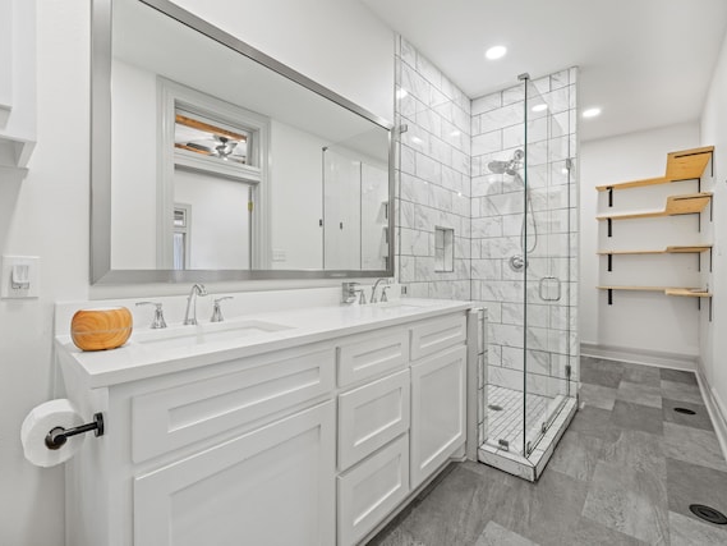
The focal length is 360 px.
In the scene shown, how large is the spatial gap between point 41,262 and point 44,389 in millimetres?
377

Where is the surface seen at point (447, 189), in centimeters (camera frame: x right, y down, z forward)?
(71, -70, 304)

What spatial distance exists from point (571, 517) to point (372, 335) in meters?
1.25

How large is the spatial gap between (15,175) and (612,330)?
17.7 ft

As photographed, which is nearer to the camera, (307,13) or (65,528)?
(65,528)

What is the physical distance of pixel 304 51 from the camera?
185cm

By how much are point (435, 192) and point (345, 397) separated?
6.71 feet

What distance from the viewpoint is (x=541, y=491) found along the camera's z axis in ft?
5.82

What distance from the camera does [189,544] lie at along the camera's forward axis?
86 cm

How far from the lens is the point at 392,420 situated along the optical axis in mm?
1465

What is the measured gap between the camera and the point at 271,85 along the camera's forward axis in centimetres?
168

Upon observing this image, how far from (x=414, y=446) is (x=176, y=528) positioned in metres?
1.02

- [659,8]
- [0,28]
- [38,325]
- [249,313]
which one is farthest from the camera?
[659,8]

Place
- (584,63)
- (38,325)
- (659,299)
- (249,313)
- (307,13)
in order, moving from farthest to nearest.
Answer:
1. (659,299)
2. (584,63)
3. (307,13)
4. (249,313)
5. (38,325)

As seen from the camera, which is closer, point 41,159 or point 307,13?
point 41,159

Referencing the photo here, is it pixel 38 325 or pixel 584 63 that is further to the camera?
pixel 584 63

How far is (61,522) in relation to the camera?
3.53 feet

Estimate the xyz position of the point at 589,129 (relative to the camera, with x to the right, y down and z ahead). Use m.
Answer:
(2.66, -1.68, 4.23)

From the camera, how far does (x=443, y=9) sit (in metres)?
2.28

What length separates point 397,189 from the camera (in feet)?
8.10

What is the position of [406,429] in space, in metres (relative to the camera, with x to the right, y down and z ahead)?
(0.19, 0.67, 1.54)

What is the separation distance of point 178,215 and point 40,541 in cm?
109

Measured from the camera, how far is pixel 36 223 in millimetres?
1049
